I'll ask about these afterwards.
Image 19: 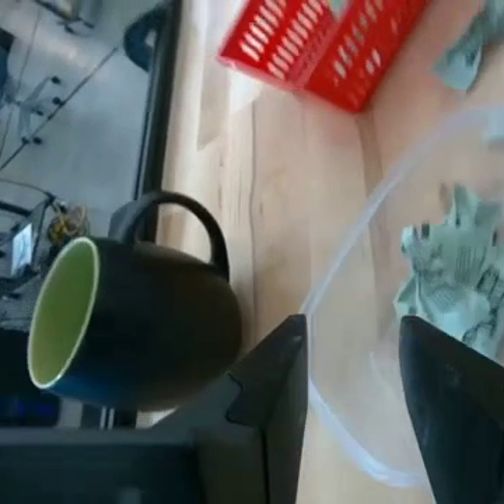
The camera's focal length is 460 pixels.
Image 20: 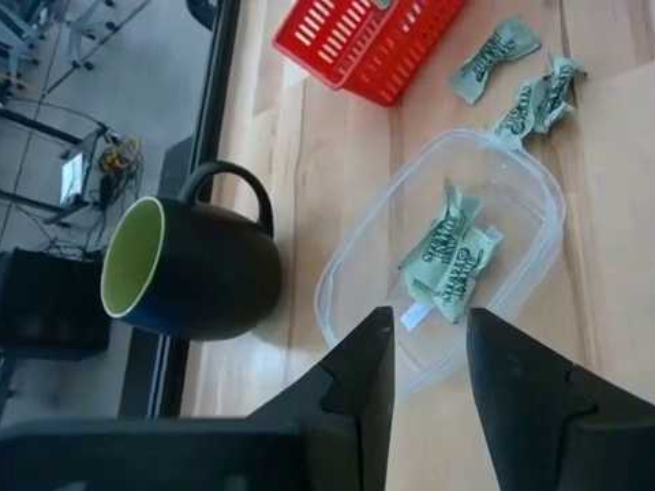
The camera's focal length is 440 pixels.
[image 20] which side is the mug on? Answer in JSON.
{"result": "left"}
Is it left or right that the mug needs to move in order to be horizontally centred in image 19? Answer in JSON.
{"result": "right"}
